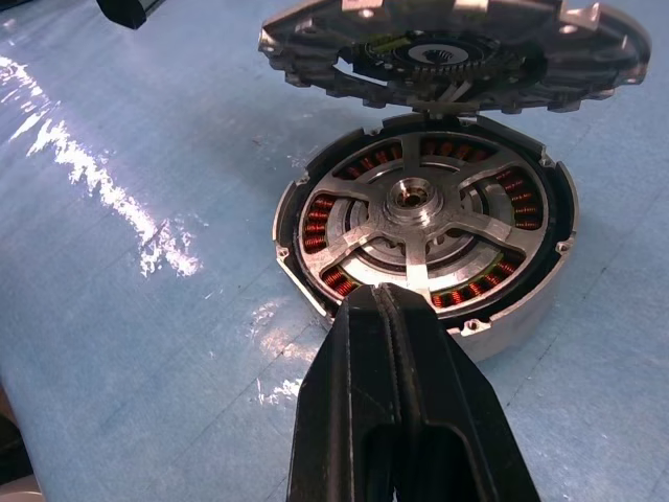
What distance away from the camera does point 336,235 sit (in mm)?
144

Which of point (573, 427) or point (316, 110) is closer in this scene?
point (573, 427)

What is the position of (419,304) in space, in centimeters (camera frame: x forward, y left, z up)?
(8.3, -1.8, -1.0)

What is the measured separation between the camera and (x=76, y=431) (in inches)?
6.25

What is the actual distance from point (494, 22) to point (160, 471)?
0.534 ft

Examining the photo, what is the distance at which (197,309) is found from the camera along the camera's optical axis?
179 millimetres

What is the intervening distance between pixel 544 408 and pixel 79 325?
0.195 meters

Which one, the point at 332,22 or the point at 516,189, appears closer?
the point at 332,22

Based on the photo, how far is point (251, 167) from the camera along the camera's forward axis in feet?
0.744

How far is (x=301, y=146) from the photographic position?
0.226 meters

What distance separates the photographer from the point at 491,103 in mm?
126

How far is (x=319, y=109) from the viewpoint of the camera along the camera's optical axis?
0.793 feet

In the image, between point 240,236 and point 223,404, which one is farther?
point 240,236

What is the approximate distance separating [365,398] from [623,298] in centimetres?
12.5

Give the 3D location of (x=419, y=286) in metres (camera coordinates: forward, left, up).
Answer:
(0.118, -0.025, -0.009)

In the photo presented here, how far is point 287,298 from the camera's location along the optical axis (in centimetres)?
17.1

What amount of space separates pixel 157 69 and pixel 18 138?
123 millimetres
